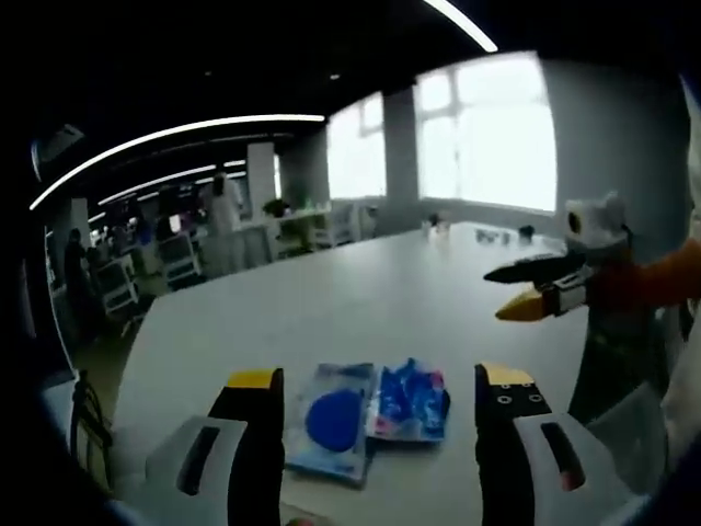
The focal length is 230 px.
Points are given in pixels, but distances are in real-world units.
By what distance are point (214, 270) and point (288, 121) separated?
15.566 feet

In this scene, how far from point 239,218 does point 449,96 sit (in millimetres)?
2846

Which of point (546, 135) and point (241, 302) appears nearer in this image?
point (241, 302)

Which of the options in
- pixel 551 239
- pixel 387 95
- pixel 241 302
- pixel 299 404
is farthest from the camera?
pixel 387 95

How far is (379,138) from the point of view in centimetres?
314.7

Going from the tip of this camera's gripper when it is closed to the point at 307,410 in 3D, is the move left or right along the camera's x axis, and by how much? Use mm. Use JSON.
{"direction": "left", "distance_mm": 98}

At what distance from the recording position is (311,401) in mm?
316

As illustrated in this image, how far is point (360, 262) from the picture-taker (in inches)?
39.55

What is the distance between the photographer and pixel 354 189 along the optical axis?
391.3 centimetres

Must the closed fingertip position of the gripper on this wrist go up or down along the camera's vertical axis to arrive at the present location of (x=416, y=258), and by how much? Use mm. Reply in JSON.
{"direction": "up", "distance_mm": 105}

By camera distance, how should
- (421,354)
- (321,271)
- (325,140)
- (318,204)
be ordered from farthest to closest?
1. (325,140)
2. (318,204)
3. (321,271)
4. (421,354)

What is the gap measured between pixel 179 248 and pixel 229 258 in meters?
1.515

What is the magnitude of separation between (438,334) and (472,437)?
26.6 cm

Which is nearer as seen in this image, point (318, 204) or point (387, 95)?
point (387, 95)

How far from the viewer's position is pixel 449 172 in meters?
2.481

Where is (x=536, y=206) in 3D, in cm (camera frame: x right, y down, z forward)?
(159.0, -62.3, 180.8)

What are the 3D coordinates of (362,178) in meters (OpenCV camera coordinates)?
(-0.188, -1.544, 3.688)

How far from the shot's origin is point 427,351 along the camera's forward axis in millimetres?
444

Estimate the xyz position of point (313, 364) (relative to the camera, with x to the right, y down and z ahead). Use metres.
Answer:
(-0.116, 0.184, 0.421)

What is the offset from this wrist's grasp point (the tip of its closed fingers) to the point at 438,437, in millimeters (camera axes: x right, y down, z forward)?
(85, 160, 105)

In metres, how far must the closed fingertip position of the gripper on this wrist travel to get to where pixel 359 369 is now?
0.279

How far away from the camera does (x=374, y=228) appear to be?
3196 millimetres

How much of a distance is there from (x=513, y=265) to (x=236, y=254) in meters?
1.370

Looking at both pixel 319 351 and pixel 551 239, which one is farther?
pixel 551 239

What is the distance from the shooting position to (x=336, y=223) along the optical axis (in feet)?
10.236

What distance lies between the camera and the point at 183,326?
52.2 centimetres

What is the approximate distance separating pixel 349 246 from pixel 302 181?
188.73 inches
